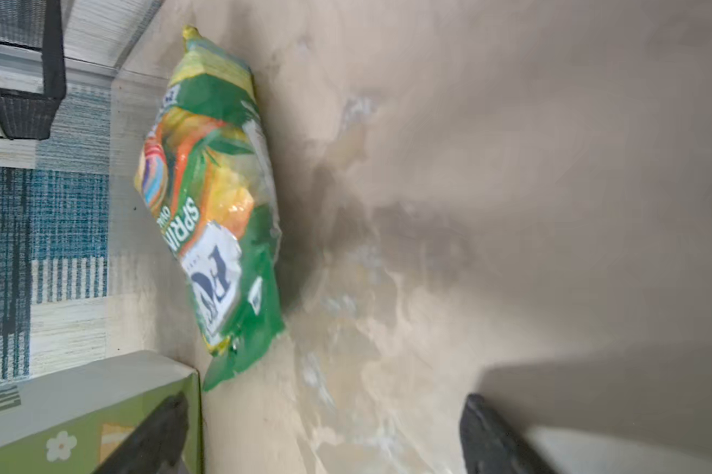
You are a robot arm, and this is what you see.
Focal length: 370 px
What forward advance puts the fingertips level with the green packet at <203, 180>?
0.081 metres.
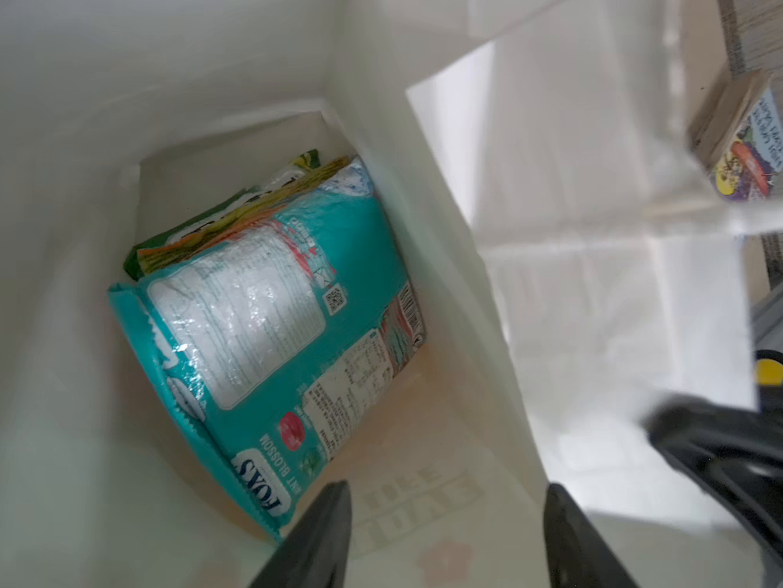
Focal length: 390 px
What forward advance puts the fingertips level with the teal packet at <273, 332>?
0.094 metres.
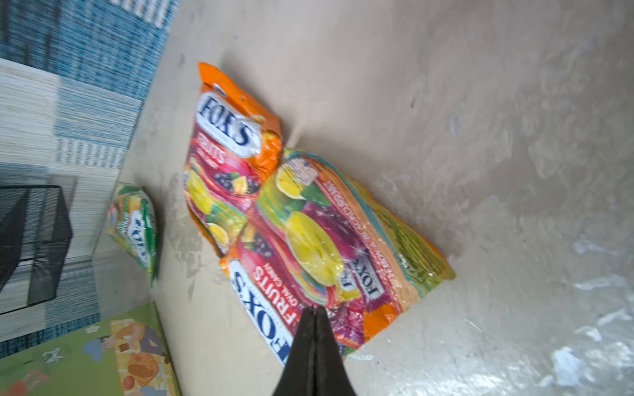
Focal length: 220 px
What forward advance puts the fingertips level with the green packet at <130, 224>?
0.236 metres.
